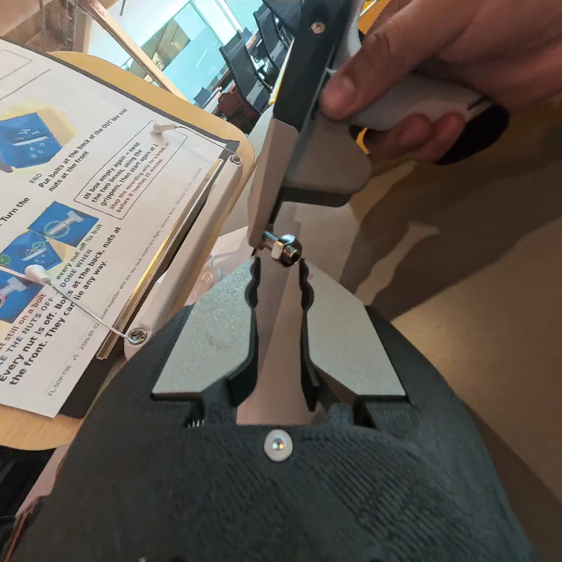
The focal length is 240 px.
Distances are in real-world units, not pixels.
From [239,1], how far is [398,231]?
7.614 metres

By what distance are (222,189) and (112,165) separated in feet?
0.337

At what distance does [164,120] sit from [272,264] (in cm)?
19.7

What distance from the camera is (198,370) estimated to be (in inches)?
2.74

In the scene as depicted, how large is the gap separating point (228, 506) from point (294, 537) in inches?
0.48

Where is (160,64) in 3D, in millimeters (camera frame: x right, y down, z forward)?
(-2532, -4533, 4945)

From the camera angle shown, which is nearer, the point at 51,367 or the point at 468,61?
the point at 468,61

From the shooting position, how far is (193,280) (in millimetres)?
206

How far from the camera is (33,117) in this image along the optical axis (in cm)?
21.1

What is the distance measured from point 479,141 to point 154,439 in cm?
20.5

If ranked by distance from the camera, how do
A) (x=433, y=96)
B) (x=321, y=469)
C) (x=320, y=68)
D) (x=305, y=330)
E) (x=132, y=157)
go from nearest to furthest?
(x=321, y=469) → (x=305, y=330) → (x=320, y=68) → (x=433, y=96) → (x=132, y=157)

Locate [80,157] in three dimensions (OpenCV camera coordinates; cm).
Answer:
(-17.9, -11.0, 21.1)

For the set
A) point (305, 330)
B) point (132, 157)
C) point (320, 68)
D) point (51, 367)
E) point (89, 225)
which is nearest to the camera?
point (305, 330)

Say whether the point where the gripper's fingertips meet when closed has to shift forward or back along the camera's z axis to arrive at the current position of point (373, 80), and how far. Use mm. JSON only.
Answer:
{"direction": "back", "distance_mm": 44}

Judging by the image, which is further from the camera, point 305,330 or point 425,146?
point 425,146

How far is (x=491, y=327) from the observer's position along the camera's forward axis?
0.116 metres

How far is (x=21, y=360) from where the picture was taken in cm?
15.1

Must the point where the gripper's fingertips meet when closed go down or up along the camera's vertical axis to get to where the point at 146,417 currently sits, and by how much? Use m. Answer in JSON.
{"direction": "down", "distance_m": 0.049}

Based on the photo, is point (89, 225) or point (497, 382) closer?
point (497, 382)

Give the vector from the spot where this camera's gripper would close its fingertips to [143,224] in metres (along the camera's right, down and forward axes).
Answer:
(-0.120, -0.034, 0.054)

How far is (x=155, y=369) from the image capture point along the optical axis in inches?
2.76

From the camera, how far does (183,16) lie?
491.8 centimetres

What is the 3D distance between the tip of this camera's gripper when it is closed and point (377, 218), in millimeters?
103

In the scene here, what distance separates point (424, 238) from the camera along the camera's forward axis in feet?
0.534

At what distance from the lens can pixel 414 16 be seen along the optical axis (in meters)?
0.097

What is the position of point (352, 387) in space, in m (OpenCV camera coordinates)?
(0.020, 0.029, 0.065)

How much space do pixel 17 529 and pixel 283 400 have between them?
29.6 cm
